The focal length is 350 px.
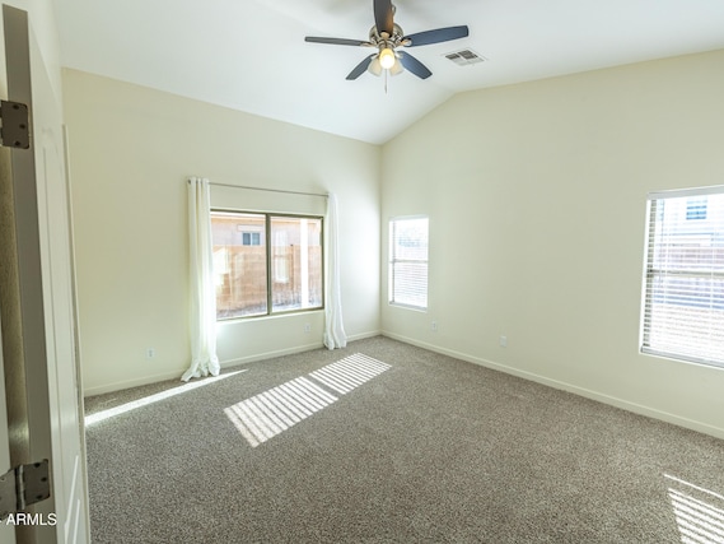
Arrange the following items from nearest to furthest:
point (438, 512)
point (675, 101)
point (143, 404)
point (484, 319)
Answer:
point (438, 512) → point (675, 101) → point (143, 404) → point (484, 319)

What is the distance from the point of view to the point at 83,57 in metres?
3.26

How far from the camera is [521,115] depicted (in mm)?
3870

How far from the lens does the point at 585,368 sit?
11.4 ft

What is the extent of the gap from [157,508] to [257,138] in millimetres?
3886

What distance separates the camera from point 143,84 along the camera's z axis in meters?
3.69

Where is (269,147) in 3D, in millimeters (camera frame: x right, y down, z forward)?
(-1193, -1614, 4555)

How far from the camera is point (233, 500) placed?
2169 millimetres

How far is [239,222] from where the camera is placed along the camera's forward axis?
449cm

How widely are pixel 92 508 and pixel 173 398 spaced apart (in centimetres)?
149

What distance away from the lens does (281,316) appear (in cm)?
486

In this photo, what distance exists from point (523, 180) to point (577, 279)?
124 cm

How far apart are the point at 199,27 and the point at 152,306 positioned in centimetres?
277

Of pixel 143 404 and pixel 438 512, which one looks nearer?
pixel 438 512

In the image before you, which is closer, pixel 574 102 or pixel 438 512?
pixel 438 512

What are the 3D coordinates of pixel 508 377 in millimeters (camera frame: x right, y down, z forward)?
(1731, 1245, 4036)

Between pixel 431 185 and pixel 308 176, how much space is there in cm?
175

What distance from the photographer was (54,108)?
124 cm

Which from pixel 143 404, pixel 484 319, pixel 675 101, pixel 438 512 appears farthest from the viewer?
pixel 484 319

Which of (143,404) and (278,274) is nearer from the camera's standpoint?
(143,404)

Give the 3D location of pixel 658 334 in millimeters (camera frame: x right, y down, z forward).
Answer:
(2717, 571, 3085)

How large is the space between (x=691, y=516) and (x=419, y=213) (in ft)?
13.3

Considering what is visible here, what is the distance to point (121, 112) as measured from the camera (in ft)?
11.9
